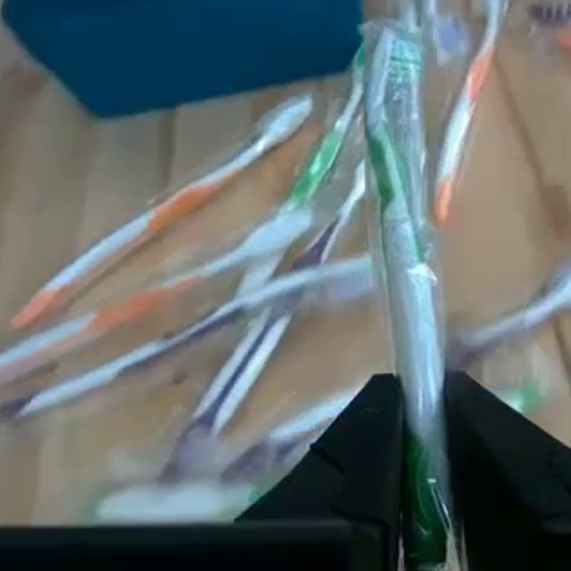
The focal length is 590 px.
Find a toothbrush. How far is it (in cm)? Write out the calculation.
Position in the image: (280, 124)
Endpoints: (15, 325), (311, 100)
Size in pixels = sqrt((311 - 15)**2 + (325 - 100)**2) = 372 px
Actual size ~ 18.7 cm
Depth = focal length * actual size / size in pixels = 590 * 18.7 / 372 = 29.7 cm
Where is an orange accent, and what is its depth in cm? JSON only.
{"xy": [445, 187], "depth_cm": 28.1}
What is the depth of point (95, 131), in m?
0.339
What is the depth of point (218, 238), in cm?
28.8
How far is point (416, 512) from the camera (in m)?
0.090
